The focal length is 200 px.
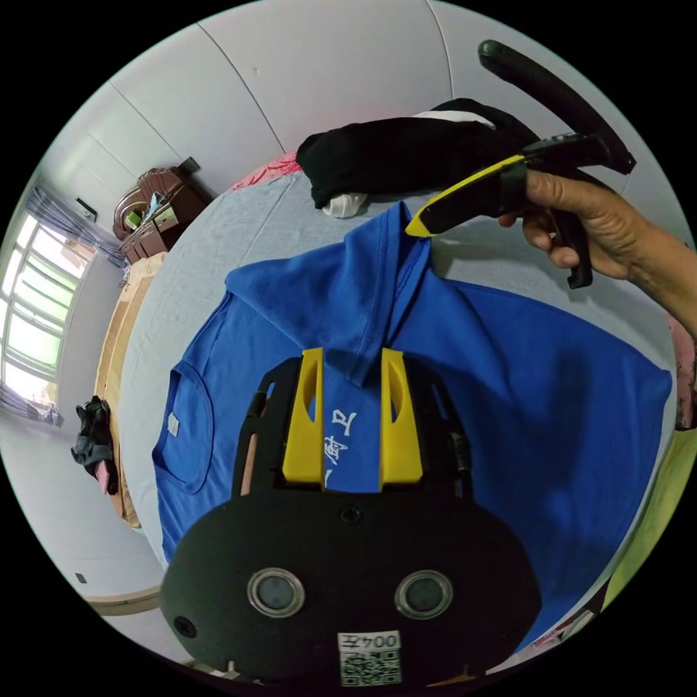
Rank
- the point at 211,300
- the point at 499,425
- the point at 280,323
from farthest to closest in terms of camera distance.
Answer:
the point at 211,300 → the point at 280,323 → the point at 499,425

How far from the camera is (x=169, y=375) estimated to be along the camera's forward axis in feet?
0.873

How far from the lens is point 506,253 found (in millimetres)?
172

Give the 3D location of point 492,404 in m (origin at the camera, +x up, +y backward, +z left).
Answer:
(-0.039, -0.143, -0.116)

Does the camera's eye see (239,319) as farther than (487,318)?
Yes

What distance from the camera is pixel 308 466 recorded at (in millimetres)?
64

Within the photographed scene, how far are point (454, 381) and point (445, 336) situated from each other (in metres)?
0.039

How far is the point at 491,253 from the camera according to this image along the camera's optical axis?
17.7cm

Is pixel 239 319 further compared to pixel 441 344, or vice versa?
pixel 239 319

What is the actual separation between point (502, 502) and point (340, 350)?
0.200 m

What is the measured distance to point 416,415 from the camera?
81 mm

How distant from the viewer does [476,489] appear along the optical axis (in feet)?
0.427

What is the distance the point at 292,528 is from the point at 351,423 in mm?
133

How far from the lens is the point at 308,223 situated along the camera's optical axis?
0.843ft

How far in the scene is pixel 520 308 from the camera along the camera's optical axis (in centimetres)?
15.0

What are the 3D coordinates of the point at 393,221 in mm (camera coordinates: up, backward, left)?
(127, -166, -39)

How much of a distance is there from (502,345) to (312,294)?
182mm

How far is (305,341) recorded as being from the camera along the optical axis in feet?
0.599

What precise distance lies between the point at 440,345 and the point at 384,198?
0.224m

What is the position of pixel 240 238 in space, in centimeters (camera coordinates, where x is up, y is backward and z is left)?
(20.8, -29.6, 19.6)

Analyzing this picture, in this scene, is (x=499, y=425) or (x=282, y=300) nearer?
(x=499, y=425)

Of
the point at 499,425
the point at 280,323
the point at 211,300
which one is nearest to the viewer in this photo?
the point at 499,425

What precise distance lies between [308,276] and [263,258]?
0.406 ft
